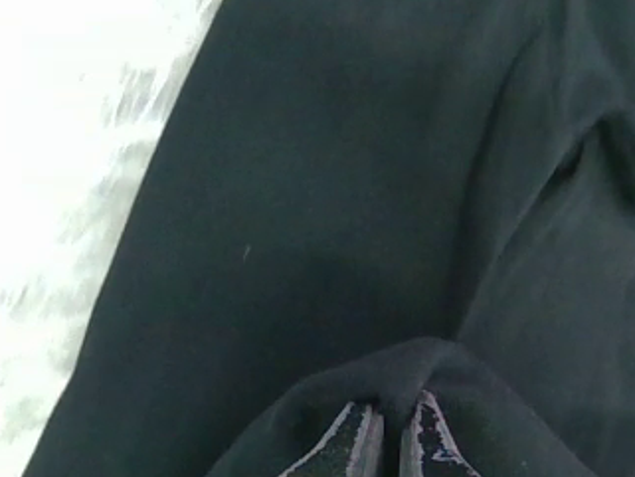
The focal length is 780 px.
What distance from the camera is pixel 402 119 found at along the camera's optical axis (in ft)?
0.76

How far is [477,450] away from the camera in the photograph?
16.4 cm

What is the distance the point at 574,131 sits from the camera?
0.24 metres

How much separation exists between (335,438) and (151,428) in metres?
0.14

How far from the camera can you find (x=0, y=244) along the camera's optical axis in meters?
0.21

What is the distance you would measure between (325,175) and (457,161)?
43 mm

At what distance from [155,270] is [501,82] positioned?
117 millimetres

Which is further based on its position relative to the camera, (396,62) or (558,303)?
(558,303)

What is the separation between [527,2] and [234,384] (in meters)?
0.14

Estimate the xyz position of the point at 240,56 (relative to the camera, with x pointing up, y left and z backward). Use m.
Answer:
(0.048, 0.019, -0.215)

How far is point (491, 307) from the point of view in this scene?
0.27 metres

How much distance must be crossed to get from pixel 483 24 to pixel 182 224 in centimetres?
10.5

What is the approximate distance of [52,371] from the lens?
22.2 centimetres

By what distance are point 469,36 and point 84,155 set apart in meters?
0.11

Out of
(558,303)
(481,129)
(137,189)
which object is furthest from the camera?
(558,303)

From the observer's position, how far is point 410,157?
237mm

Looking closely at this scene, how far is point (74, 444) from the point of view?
23.0 cm

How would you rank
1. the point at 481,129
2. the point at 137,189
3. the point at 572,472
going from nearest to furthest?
the point at 572,472 < the point at 137,189 < the point at 481,129

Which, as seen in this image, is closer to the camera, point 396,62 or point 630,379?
point 396,62

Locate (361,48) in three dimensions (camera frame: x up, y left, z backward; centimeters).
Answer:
(5.3, -1.3, -22.4)

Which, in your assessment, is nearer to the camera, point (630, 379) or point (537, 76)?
point (537, 76)

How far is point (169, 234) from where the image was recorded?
8.75 inches

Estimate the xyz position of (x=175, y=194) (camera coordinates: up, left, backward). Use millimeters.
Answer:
(11, 38, -220)
